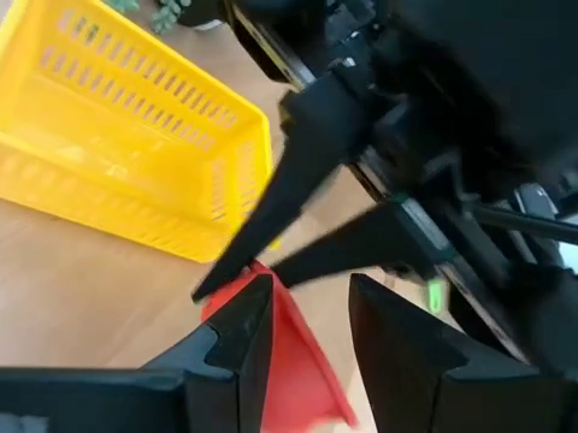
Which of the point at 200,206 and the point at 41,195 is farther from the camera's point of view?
the point at 200,206

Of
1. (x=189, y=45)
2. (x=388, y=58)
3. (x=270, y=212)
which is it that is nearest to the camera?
(x=388, y=58)

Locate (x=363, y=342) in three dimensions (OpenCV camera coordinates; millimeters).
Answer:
(17, 30, 92)

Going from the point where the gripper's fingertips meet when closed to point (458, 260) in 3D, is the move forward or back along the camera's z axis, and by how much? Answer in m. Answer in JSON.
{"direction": "forward", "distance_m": 0.019}

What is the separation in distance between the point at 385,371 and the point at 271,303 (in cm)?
2.8

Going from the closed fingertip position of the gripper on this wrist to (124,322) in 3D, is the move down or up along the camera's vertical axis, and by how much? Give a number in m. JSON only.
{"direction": "down", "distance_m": 0.035}

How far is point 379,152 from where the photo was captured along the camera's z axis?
0.127 metres

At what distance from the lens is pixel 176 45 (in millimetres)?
351

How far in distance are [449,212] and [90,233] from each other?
17.8 centimetres

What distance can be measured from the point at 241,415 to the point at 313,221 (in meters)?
0.323

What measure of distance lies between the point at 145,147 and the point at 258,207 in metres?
0.150

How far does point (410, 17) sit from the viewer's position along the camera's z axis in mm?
94

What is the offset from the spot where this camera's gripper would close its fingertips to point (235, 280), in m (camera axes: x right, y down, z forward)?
(-0.027, 0.005, 0.043)

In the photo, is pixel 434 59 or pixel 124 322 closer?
pixel 434 59

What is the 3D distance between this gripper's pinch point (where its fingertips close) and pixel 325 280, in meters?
0.245

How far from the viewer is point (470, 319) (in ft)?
0.490

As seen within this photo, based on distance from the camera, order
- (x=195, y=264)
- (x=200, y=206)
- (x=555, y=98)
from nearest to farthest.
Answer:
(x=555, y=98), (x=195, y=264), (x=200, y=206)

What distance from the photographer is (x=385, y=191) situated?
0.140 metres

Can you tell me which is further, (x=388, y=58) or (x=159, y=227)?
(x=159, y=227)

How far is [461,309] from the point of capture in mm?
152

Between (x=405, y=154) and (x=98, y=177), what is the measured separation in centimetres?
12.1

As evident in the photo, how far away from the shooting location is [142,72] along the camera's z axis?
0.235m

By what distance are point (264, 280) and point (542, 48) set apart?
3.14 inches

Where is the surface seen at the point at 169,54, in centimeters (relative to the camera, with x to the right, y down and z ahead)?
(-7.2, -9.6, 22.9)

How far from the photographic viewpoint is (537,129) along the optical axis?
8.6 centimetres

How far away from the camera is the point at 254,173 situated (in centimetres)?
25.9

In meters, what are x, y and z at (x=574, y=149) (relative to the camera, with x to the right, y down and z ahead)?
(0.060, -0.014, 0.084)
